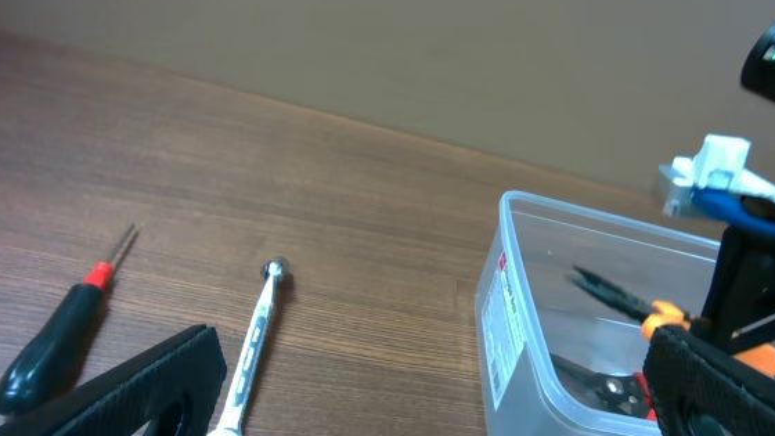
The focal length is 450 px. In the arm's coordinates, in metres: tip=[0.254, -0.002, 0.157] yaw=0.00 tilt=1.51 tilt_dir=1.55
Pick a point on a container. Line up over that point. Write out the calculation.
Container: at (586, 334)
Where the gripper would land: below the image
Error right in the image ≈ 0.178 m
Error up in the image ≈ 0.198 m
Image right, in the arm's axes = (cos(yaw), sin(yaw)) = (cos(0.00), sin(0.00)) = (1.000, 0.000)
Image up, in the arm's axes = (-sin(yaw), cos(yaw)) = (0.000, 1.000)
Move = error right × image right + error up × image up = 0.178 × (1.000, 0.000) + 0.198 × (0.000, 1.000) = (0.178, 0.198) m
Goal = tip + move = (0.254, -0.002) + (0.178, 0.198) = (0.432, 0.196) m
Distance to move = √(0.178² + 0.198²) = 0.266 m
Lined up to begin with (within 0.02 m)? 0.266 ≥ 0.02, so no
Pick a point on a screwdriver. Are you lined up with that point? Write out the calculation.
Screwdriver: at (42, 367)
Where the gripper would land: below the image
Error right in the image ≈ -0.155 m
Error up in the image ≈ 0.079 m
Image right, in the arm's axes = (cos(yaw), sin(yaw)) = (cos(0.00), sin(0.00)) = (1.000, 0.000)
Image up, in the arm's axes = (-sin(yaw), cos(yaw)) = (0.000, 1.000)
Move = error right × image right + error up × image up = -0.155 × (1.000, 0.000) + 0.079 × (0.000, 1.000) = (-0.155, 0.079) m
Goal = tip + move = (0.254, -0.002) + (-0.155, 0.079) = (0.099, 0.077) m
Distance to move = √((-0.155)² + 0.079²) = 0.174 m
Lined up (within 0.02 m)? 0.174 ≥ 0.02, so no
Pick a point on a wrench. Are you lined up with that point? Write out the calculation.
Wrench: at (276, 267)
Where the gripper would land: below the image
Error right in the image ≈ -0.073 m
Error up in the image ≈ 0.178 m
Image right, in the arm's axes = (cos(yaw), sin(yaw)) = (cos(0.00), sin(0.00)) = (1.000, 0.000)
Image up, in the arm's axes = (-sin(yaw), cos(yaw)) = (0.000, 1.000)
Move = error right × image right + error up × image up = -0.073 × (1.000, 0.000) + 0.178 × (0.000, 1.000) = (-0.073, 0.178) m
Goal = tip + move = (0.254, -0.002) + (-0.073, 0.178) = (0.181, 0.176) m
Distance to move = √((-0.073)² + 0.178²) = 0.192 m
Lined up (within 0.02 m)? 0.192 ≥ 0.02, so no
